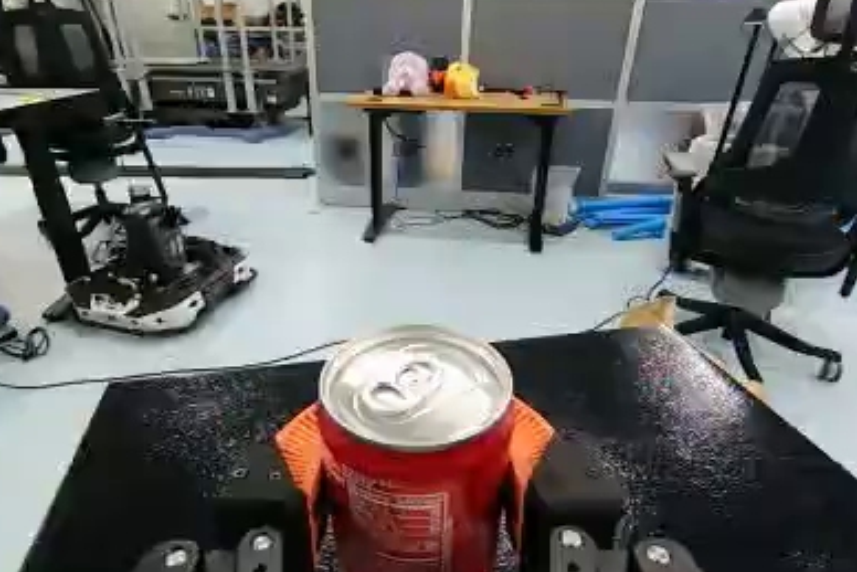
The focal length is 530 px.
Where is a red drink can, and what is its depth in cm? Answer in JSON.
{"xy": [414, 400], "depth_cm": 14.7}
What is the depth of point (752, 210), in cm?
158.3
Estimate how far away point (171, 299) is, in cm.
194.3
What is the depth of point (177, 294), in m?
1.965
